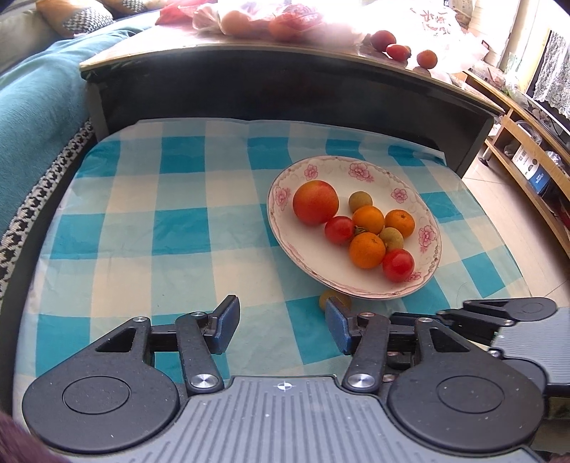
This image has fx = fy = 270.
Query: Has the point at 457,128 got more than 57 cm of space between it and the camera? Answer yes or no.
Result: No.
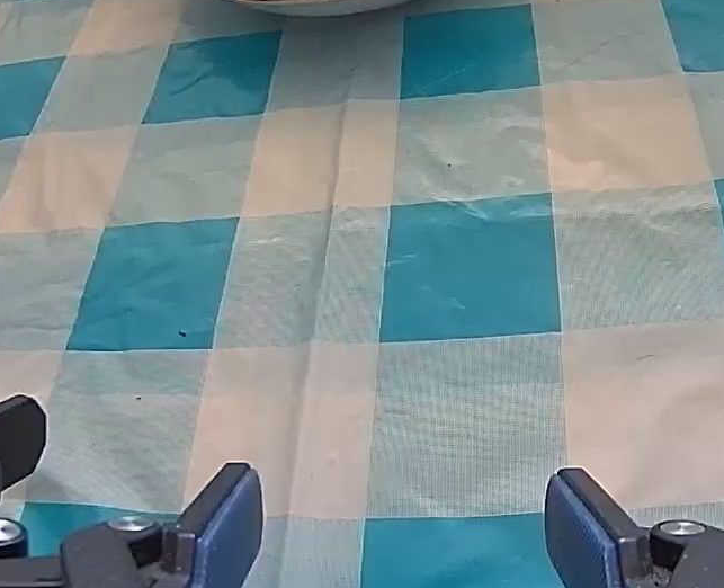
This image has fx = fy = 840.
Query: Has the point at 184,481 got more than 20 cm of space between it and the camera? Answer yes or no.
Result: Yes.
